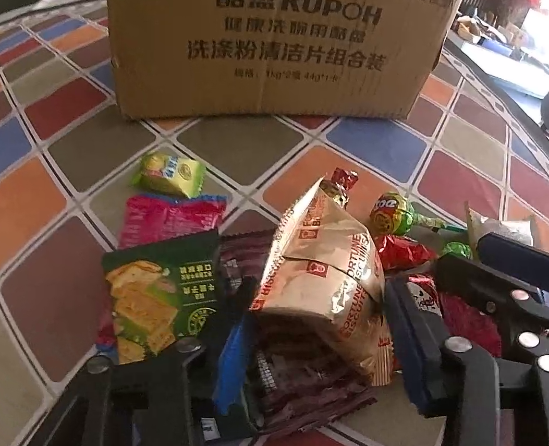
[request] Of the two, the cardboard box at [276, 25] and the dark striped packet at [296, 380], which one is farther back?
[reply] The cardboard box, it's more distant.
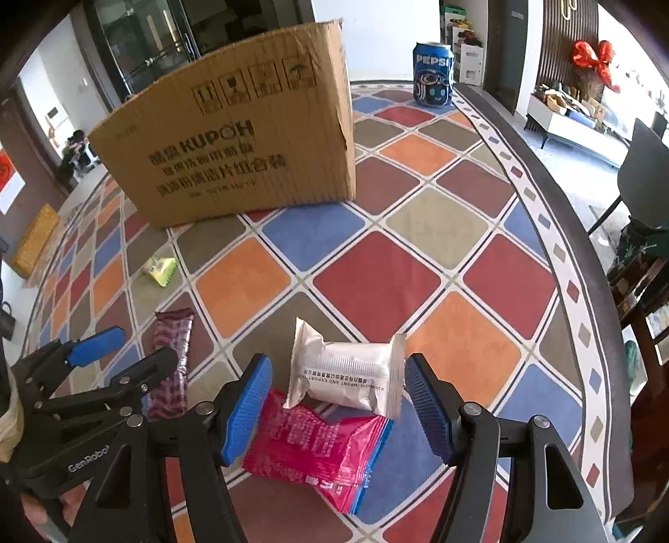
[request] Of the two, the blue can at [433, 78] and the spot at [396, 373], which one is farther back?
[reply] The blue can at [433, 78], it's more distant.
